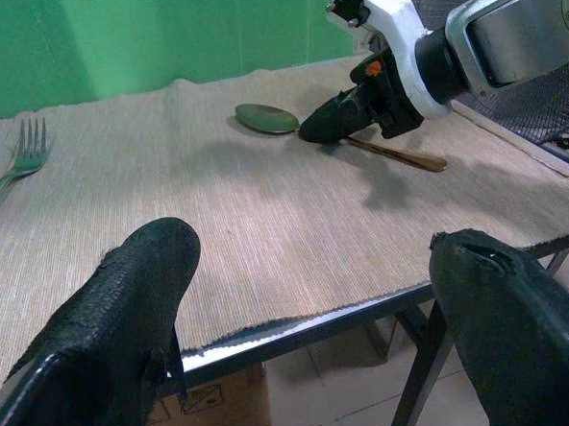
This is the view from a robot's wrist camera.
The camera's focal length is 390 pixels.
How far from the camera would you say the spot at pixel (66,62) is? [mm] 381mm
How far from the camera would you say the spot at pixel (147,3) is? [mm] 372mm
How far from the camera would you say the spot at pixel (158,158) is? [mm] 325mm
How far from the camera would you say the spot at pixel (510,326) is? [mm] 70mm
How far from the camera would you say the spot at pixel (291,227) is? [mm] 260mm
